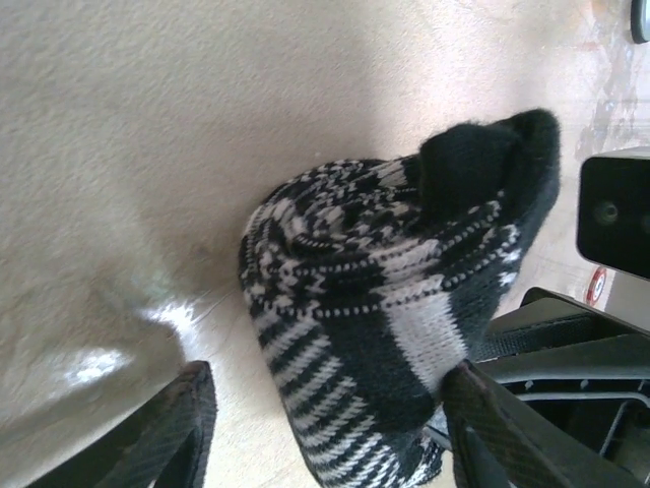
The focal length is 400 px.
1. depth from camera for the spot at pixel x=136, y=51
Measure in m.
about 0.077m
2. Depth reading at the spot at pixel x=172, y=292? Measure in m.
about 0.094m
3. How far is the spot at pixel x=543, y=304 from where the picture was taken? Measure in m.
about 0.151m
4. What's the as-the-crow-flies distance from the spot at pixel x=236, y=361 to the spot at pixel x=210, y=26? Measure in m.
about 0.085m
